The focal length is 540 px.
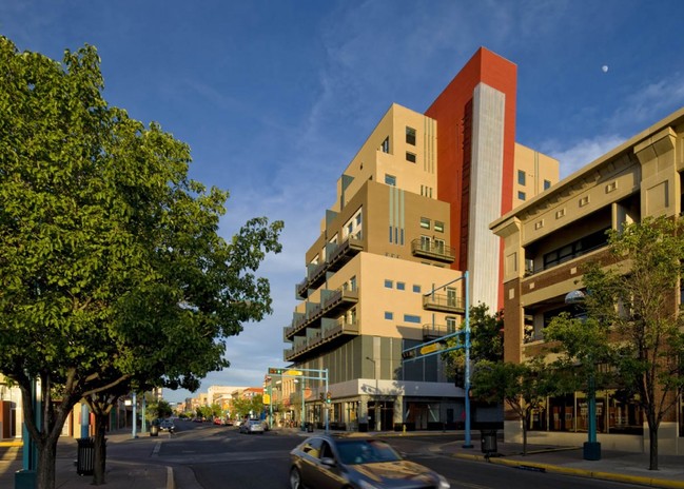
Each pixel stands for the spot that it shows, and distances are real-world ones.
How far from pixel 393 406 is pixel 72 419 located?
110ft

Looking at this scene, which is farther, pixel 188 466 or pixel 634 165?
pixel 634 165

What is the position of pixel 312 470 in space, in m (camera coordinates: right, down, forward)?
(-0.58, 4.46, 10.68)

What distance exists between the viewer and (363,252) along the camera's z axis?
57594mm

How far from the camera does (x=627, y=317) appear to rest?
1892 centimetres

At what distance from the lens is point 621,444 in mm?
25750

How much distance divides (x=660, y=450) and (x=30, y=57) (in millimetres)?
26001

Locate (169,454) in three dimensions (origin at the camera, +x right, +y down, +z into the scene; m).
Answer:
(-8.87, 10.79, 27.77)

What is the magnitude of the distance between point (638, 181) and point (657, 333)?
11.0 metres

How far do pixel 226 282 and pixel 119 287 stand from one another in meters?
2.71

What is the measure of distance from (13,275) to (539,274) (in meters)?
29.0

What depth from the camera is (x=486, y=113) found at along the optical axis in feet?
202

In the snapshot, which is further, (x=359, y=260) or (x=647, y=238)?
(x=359, y=260)

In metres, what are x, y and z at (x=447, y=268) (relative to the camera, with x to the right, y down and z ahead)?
(12.53, 2.82, 64.31)

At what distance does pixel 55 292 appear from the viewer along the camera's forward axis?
9.45 metres

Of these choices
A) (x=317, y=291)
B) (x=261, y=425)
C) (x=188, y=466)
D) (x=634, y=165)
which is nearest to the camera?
(x=188, y=466)

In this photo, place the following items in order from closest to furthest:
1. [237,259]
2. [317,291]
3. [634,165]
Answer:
[237,259] < [634,165] < [317,291]

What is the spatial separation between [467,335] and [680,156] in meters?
14.6

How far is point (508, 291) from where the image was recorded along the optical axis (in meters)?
34.9

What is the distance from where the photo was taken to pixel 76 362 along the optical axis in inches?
414

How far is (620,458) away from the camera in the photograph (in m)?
21.3

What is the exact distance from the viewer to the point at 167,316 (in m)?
10.1

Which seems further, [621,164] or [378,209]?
[378,209]
